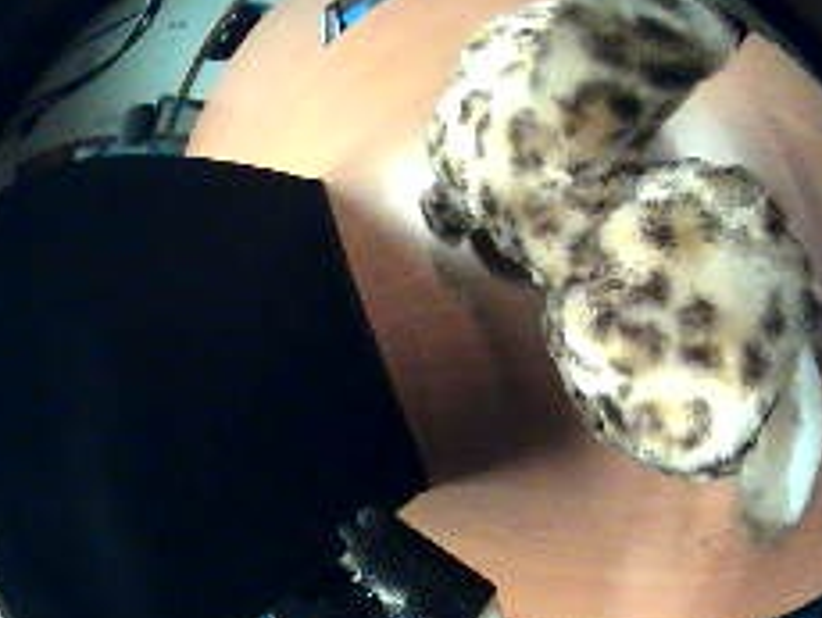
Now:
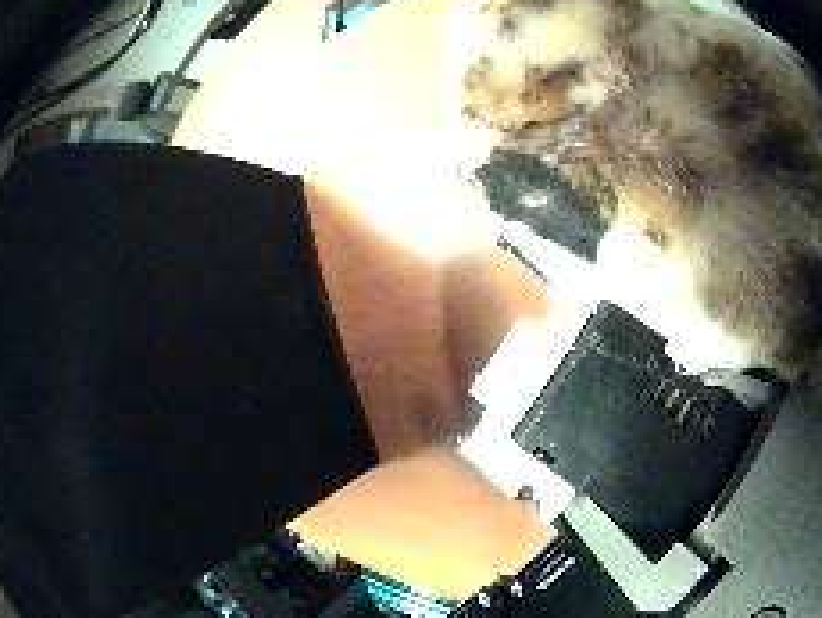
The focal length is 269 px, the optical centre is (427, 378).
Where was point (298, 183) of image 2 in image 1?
[320, 187]
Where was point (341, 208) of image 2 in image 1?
[368, 211]
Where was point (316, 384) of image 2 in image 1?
[354, 403]
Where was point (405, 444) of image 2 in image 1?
[458, 467]
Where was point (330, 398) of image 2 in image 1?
[370, 417]
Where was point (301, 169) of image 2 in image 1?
[321, 172]
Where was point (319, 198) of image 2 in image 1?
[344, 201]
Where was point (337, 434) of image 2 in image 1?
[387, 454]
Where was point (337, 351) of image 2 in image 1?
[377, 364]
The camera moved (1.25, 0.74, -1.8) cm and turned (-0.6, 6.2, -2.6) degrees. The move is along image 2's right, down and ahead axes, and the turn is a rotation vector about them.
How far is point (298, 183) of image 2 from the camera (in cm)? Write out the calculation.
Match in image 1: (320, 187)
Lens distortion: too large to triangulate
Depth by eye ~ 19.0 cm
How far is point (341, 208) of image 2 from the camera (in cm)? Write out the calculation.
Match in image 1: (368, 211)
Lens distortion: too large to triangulate
Depth by eye ~ 17.8 cm
